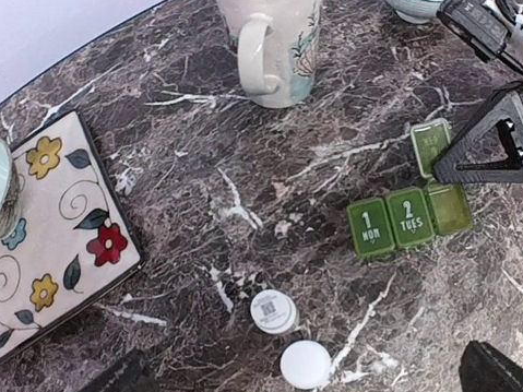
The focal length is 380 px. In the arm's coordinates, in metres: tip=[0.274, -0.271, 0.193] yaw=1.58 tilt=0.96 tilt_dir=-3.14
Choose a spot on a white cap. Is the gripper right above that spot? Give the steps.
White cap: at (305, 364)
Where the gripper would land: (307, 374)
Offset right in the image ≈ -0.002 m
Offset up in the image ≈ 0.007 m
Image right, in the arm's axes = (cos(yaw), sin(yaw)) = (cos(1.58), sin(1.58)) = (-0.009, 1.000)
Image up, in the arm's axes = (-sin(yaw), cos(yaw)) = (-1.000, -0.009)
Move = offset right × image right + offset up × image up = -0.002 × (-0.009, 1.000) + 0.007 × (-1.000, -0.009) = (-0.007, -0.002) m
Goal = tip + move = (0.274, -0.271) + (-0.007, -0.002) = (0.267, -0.273) m
Distance to move = √((-0.007)² + (-0.002)²) = 0.007 m
Lined up (within 0.02 m)? 0.007 < 0.02, so yes
